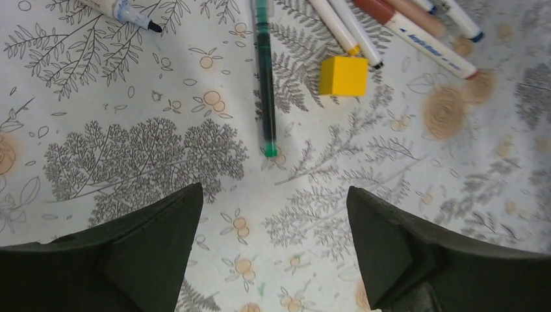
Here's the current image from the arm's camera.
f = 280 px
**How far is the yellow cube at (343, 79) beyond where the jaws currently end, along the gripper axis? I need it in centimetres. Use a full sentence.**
The fingertips would draw level with the yellow cube at (343, 79) after a forward move of 8.1 cm.

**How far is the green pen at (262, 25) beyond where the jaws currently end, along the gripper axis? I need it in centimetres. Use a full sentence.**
The fingertips would draw level with the green pen at (262, 25) after a forward move of 10.9 cm.

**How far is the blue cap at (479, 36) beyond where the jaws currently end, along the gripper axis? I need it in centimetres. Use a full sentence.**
The fingertips would draw level with the blue cap at (479, 36) after a forward move of 13.2 cm.

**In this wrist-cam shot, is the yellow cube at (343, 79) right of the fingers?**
yes

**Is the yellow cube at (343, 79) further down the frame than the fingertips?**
No.

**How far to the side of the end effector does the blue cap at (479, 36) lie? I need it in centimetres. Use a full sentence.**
The left/right displacement of the blue cap at (479, 36) relative to the tool tip is 16.1 cm right.

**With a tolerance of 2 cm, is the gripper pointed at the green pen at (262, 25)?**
no

